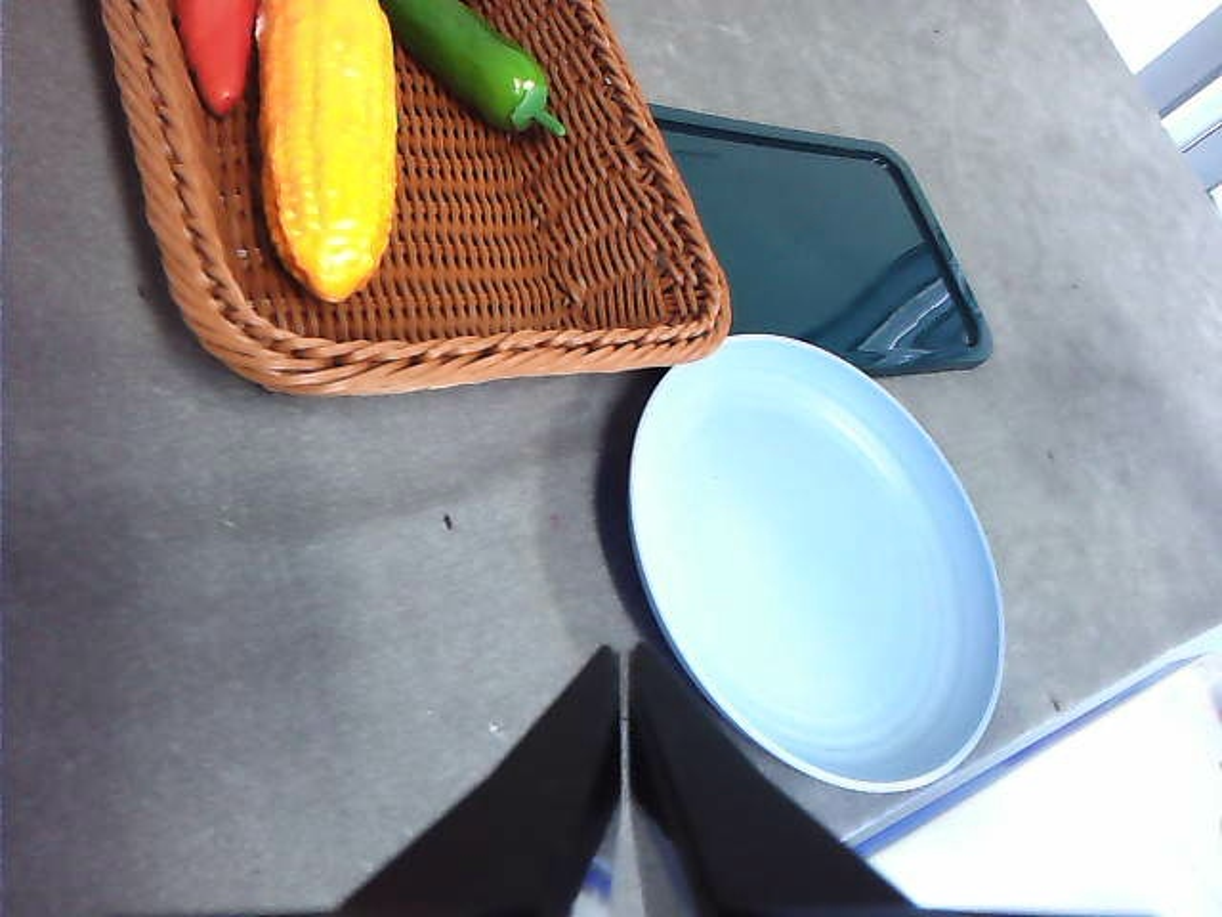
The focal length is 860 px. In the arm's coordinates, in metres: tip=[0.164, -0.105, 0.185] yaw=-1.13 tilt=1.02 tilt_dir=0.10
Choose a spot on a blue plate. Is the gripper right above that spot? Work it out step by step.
Blue plate: at (823, 554)
Going straight down, the gripper lands at: (351, 853)
Offset right in the image ≈ 0.192 m
Offset up in the image ≈ 0.137 m
Image right, in the arm's axes = (cos(yaw), sin(yaw)) = (cos(-1.13), sin(-1.13)) = (0.427, -0.904)
Image up, in the arm's axes = (-sin(yaw), cos(yaw)) = (0.904, 0.427)
Move = offset right · image right + offset up · image up = 0.192 · (0.427, -0.904) + 0.137 · (0.904, 0.427) = (0.206, -0.115) m
Goal = tip + move = (0.164, -0.105) + (0.206, -0.115) = (0.370, -0.220) m
Distance to move = √(0.206² + (-0.115)²) = 0.236 m
Lined up (within 0.02 m)? 0.236 ≥ 0.02, so no
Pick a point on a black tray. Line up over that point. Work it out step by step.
Black tray: at (823, 239)
Going straight down, the gripper lands at: (351, 853)
Offset right in the image ≈ 0.213 m
Offset up in the image ≈ 0.339 m
Image right, in the arm's axes = (cos(yaw), sin(yaw)) = (cos(-1.13), sin(-1.13)) = (0.427, -0.904)
Image up, in the arm's axes = (-sin(yaw), cos(yaw)) = (0.904, 0.427)
Move = offset right · image right + offset up · image up = 0.213 · (0.427, -0.904) + 0.339 · (0.904, 0.427) = (0.397, -0.048) m
Goal = tip + move = (0.164, -0.105) + (0.397, -0.048) = (0.561, -0.153) m
Distance to move = √(0.397² + (-0.048)²) = 0.400 m
Lined up before the move (within 0.02 m)? 0.400 ≥ 0.02, so no
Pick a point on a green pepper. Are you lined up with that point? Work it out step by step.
Green pepper: at (472, 60)
Going straight down, the gripper lands at: (351, 853)
Offset right in the image ≈ -0.012 m (measured parallel to the ground, though from here the point appears right of the landing spot)
Offset up in the image ≈ 0.294 m
Image right, in the arm's axes = (cos(yaw), sin(yaw)) = (cos(-1.13), sin(-1.13)) = (0.427, -0.904)
Image up, in the arm's axes = (-sin(yaw), cos(yaw)) = (0.904, 0.427)
Move = offset right · image right + offset up · image up = -0.012 · (0.427, -0.904) + 0.294 · (0.904, 0.427) = (0.261, 0.136) m
Goal = tip + move = (0.164, -0.105) + (0.261, 0.136) = (0.425, 0.031) m
Distance to move = √(0.261² + 0.136²) = 0.294 m
Lined up (within 0.02 m)? 0.294 ≥ 0.02, so no
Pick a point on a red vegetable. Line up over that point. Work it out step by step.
Red vegetable: at (218, 42)
Going straight down, the gripper lands at: (351, 853)
Offset right in the image ≈ -0.099 m
Offset up in the image ≈ 0.248 m
Image right, in the arm's axes = (cos(yaw), sin(yaw)) = (cos(-1.13), sin(-1.13)) = (0.427, -0.904)
Image up, in the arm's axes = (-sin(yaw), cos(yaw)) = (0.904, 0.427)
Move = offset right · image right + offset up · image up = -0.099 · (0.427, -0.904) + 0.248 · (0.904, 0.427) = (0.182, 0.195) m
Goal = tip + move = (0.164, -0.105) + (0.182, 0.195) = (0.346, 0.090) m
Distance to move = √(0.182² + 0.195²) = 0.267 m
Lined up before the move (within 0.02 m)? 0.267 ≥ 0.02, so no
